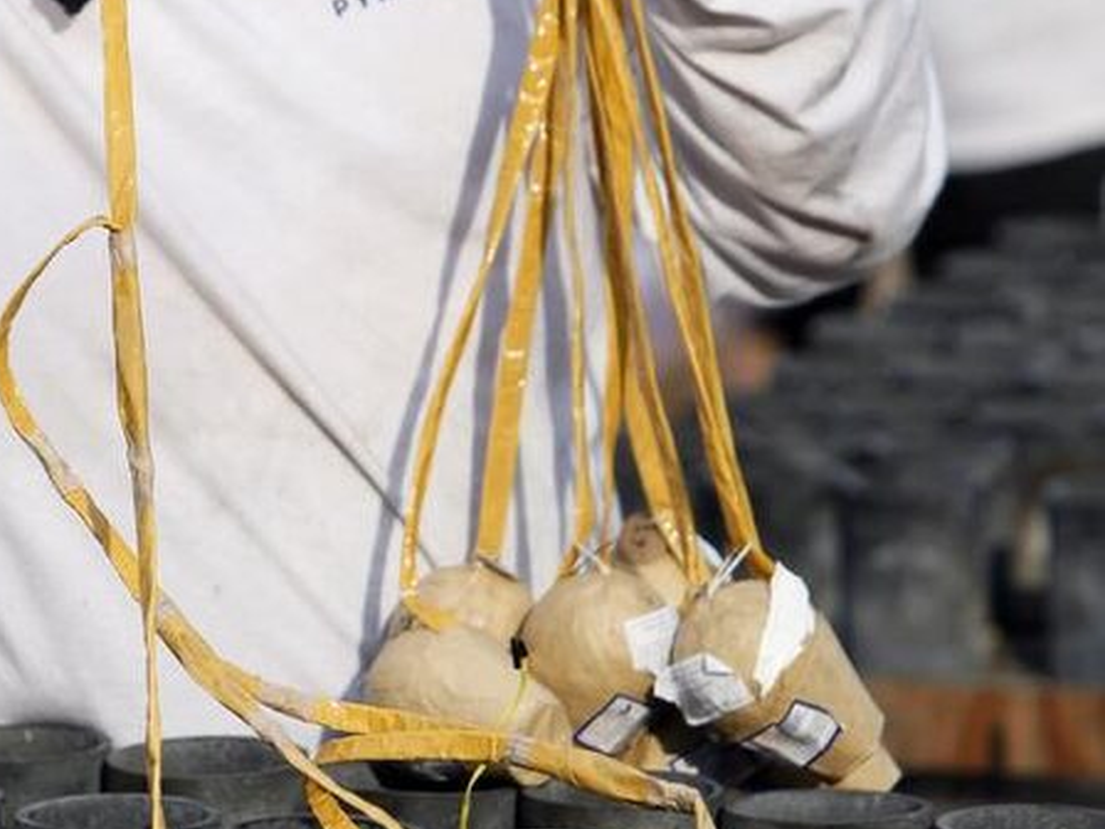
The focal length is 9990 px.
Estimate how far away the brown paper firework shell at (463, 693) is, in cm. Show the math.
Edges: (361, 683), (566, 724)
Physical span ≈ 12.5 cm
Span in pixels = √((566 − 361)² + (724 − 683)²) = 209 px
Distance from the camera = focal length × physical span / span in pixels = 9990 × 12.5 / 209 = 597.5 cm
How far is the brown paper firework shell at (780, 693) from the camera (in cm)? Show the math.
Edges: (733, 568), (875, 794)
Physical span ≈ 15.8 cm
Span in pixels = √((875 − 733)² + (794 − 568)²) = 267 px
Distance from the camera = focal length × physical span / span in pixels = 9990 × 15.8 / 267 = 591.2 cm
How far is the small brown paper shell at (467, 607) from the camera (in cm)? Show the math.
Edges: (406, 596), (526, 618)
Physical span ≈ 7.4 cm
Span in pixels = √((526 − 406)² + (618 − 596)²) = 122 px
Distance from the camera = focal length × physical span / span in pixels = 9990 × 7.4 / 122 = 606.0 cm
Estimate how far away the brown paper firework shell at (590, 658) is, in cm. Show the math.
Edges: (623, 567), (573, 744)
Physical span ≈ 10.9 cm
Span in pixels = √((623 − 573)² + (744 − 567)²) = 184 px
Distance from the camera = focal length × physical span / span in pixels = 9990 × 10.9 / 184 = 591.8 cm
